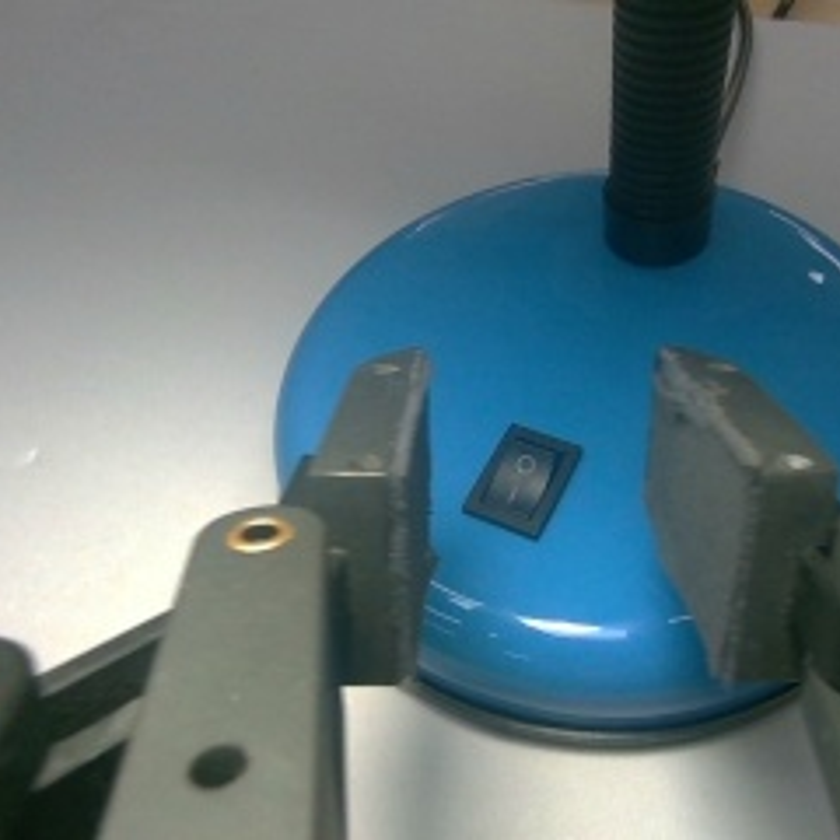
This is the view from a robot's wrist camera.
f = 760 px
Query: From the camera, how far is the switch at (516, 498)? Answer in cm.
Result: 13.8 cm
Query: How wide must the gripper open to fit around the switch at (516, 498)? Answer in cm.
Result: 1.5 cm
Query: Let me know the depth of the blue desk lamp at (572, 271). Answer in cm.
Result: 17.3 cm
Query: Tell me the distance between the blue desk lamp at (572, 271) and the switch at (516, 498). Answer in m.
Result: 0.062 m
